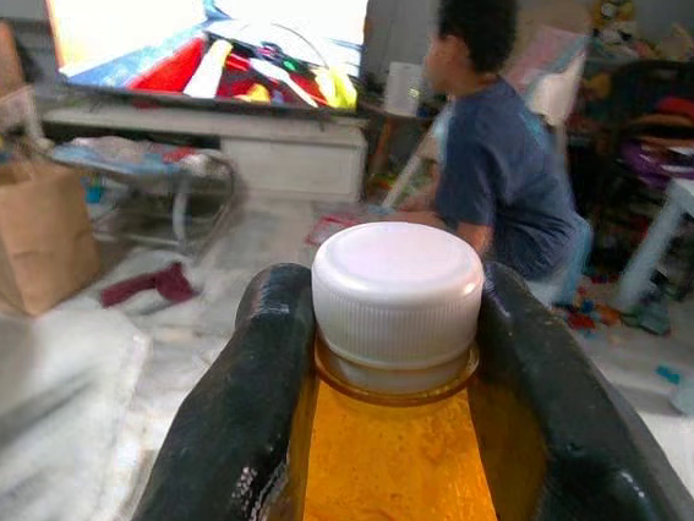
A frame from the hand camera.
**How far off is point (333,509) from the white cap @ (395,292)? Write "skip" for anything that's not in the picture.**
1.9in

